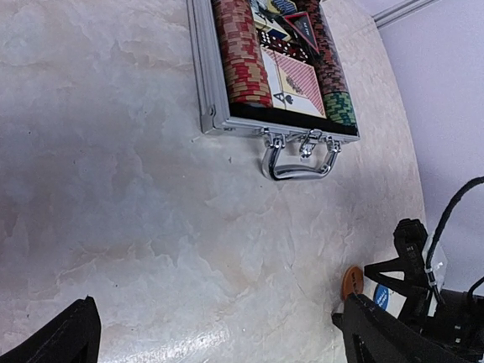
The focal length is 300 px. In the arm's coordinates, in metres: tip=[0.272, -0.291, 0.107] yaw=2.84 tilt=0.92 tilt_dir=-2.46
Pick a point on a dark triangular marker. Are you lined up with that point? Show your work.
Dark triangular marker: at (300, 20)
Spot straight below the gripper: (125, 286)
Offset right in the image ≈ 0.164 m
Offset up in the image ≈ 0.268 m
Image right, in the arm's axes = (cos(yaw), sin(yaw)) = (cos(2.84), sin(2.84)) = (-0.955, 0.297)
Image up, in the arm's axes = (-sin(yaw), cos(yaw)) = (-0.297, -0.955)
Move = offset right × image right + offset up × image up = 0.164 × (-0.955, 0.297) + 0.268 × (-0.297, -0.955) = (-0.236, -0.207) m
Target = tip + move = (0.272, -0.291) + (-0.236, -0.207) = (0.036, -0.498) m
Distance to move = √((-0.236)² + (-0.207)²) = 0.314 m
Lined up (within 0.02 m)? 0.314 ≥ 0.02, so no
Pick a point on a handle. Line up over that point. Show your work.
Handle: at (292, 171)
Spot straight below the gripper: (125, 286)
Offset right in the image ≈ 0.152 m
Offset up in the image ≈ 0.094 m
Image right, in the arm's axes = (cos(yaw), sin(yaw)) = (cos(2.84), sin(2.84)) = (-0.955, 0.297)
Image up, in the arm's axes = (-sin(yaw), cos(yaw)) = (-0.297, -0.955)
Move = offset right × image right + offset up × image up = 0.152 × (-0.955, 0.297) + 0.094 × (-0.297, -0.955) = (-0.173, -0.045) m
Target = tip + move = (0.272, -0.291) + (-0.173, -0.045) = (0.099, -0.336) m
Distance to move = √((-0.173)² + (-0.045)²) = 0.179 m
Lined up to begin with (within 0.02 m)? 0.179 ≥ 0.02, so no
